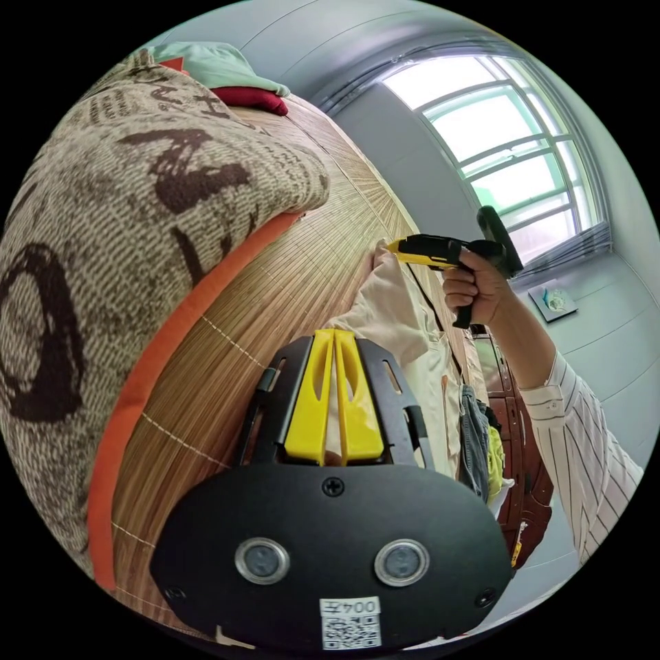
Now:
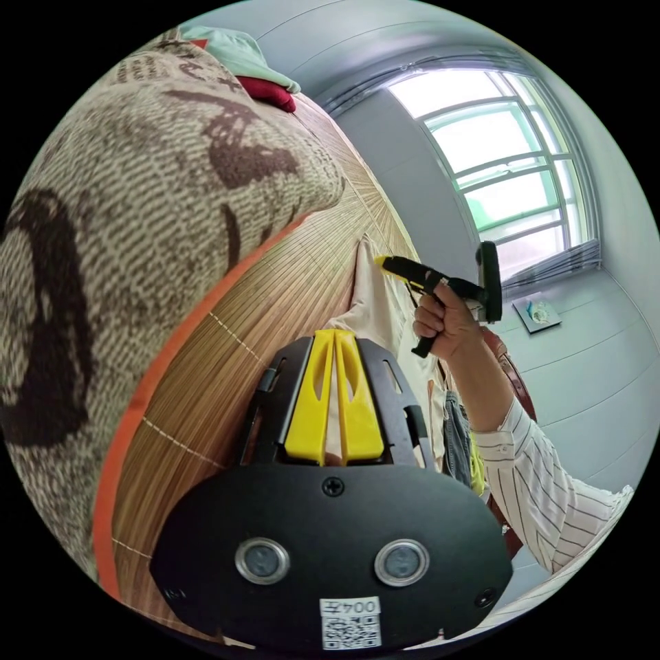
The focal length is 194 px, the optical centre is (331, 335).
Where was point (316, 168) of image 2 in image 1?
[275, 173]
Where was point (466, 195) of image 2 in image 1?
[473, 183]
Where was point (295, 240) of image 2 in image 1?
[290, 242]
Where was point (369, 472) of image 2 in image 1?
on the gripper
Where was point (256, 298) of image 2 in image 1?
[249, 301]
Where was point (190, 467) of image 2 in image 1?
[186, 459]
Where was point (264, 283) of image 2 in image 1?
[257, 286]
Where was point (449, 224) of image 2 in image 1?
[459, 213]
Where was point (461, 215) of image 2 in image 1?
[470, 204]
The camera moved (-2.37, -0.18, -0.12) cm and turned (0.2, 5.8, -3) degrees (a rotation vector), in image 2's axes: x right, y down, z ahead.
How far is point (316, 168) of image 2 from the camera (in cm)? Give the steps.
Same point in image 1: (275, 173)
Lens distortion: too large to triangulate
Depth: about 7.3 cm
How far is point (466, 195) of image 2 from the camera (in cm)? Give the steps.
Same point in image 1: (473, 183)
Lens distortion: too large to triangulate
Depth: about 151.9 cm
